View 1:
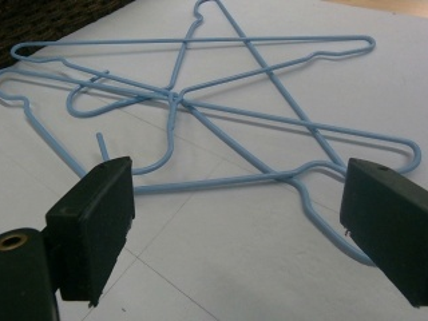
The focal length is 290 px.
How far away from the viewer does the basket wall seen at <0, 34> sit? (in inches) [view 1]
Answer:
12.2 inches
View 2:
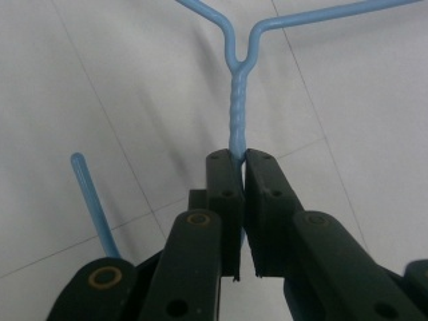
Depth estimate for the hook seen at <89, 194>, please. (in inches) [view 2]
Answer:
5.5 inches
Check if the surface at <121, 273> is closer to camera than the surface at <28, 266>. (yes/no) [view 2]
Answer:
yes
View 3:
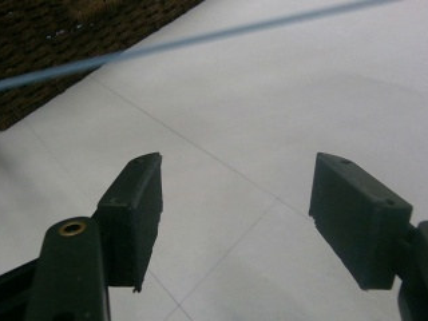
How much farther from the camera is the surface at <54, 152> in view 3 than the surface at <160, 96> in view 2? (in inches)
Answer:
5.6 inches
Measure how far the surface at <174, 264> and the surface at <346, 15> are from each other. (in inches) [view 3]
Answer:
12.6 inches
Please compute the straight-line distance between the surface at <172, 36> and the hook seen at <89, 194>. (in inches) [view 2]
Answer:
3.3 inches
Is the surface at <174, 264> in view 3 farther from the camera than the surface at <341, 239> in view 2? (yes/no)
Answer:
yes
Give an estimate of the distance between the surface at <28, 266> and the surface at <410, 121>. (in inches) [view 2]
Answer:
8.0 inches
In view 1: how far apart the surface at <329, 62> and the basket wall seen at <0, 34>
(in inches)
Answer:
13.8 inches
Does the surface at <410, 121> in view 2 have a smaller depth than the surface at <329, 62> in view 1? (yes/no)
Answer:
yes
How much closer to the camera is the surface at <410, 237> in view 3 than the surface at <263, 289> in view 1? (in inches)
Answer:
3.5 inches
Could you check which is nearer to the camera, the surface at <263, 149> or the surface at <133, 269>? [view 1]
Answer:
the surface at <133, 269>
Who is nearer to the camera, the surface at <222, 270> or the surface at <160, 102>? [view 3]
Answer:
the surface at <222, 270>
